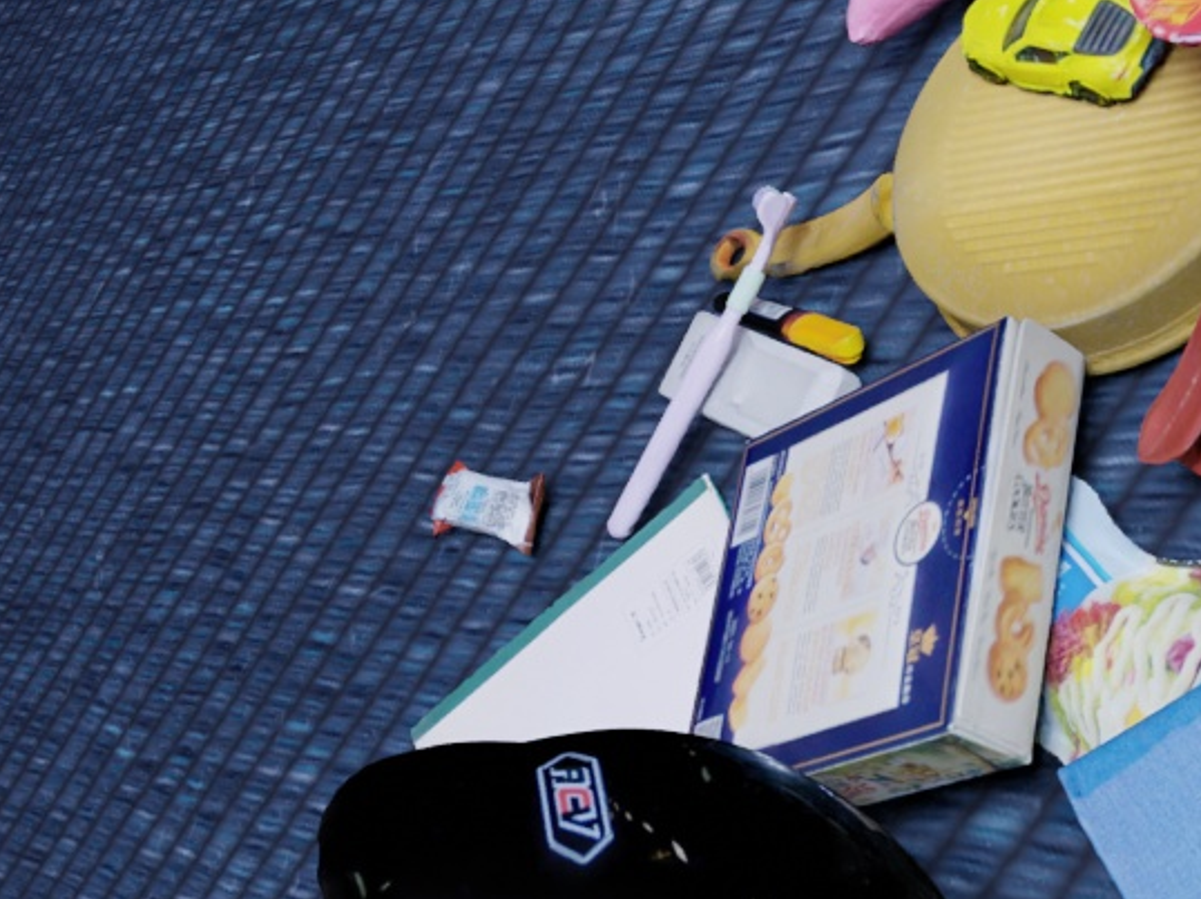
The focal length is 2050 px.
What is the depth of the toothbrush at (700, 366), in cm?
98.9
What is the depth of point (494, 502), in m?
1.095
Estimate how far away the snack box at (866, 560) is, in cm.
83.7
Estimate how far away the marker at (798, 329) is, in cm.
98.3
